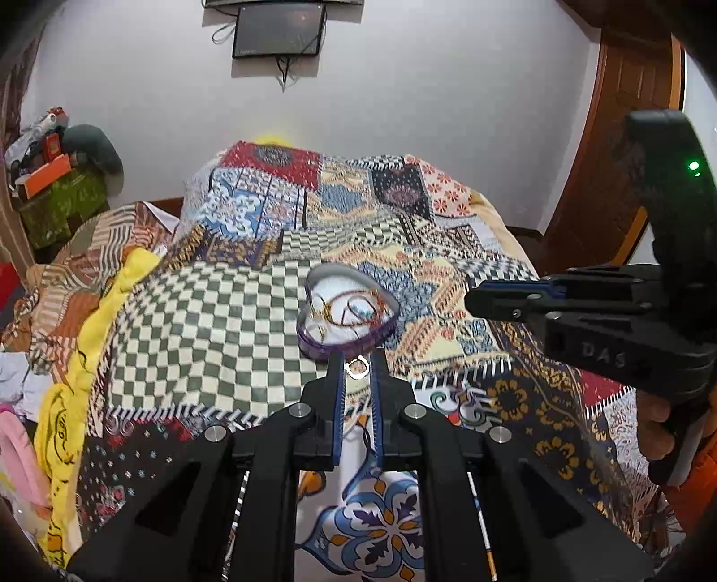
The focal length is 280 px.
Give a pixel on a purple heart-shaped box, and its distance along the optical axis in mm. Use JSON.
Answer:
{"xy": [347, 309], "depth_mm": 264}

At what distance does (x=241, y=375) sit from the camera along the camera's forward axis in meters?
0.218

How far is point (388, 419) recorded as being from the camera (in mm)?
79

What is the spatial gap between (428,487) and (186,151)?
1.556 meters

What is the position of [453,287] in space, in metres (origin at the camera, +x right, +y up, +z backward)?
(0.108, 0.002, -0.302)

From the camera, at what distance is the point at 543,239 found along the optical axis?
1.843 metres

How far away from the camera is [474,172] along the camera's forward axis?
1.524 meters

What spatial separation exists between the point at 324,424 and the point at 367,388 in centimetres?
15.2

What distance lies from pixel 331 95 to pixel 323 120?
0.141 m

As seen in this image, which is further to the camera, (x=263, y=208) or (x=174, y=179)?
(x=174, y=179)

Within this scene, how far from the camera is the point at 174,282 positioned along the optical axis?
264 mm

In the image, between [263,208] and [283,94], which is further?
[283,94]

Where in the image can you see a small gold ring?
(357, 366)

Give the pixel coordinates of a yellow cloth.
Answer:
[90, 340]

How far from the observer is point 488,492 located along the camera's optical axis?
53 mm

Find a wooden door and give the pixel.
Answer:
[628,157]

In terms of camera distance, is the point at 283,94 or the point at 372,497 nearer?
the point at 372,497

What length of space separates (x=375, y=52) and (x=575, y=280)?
4.591 feet

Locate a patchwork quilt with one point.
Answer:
[448,233]

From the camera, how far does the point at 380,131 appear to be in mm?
1264

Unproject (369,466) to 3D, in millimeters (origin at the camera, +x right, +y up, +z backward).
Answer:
(7, -115, -152)

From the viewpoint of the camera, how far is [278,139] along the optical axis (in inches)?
46.39
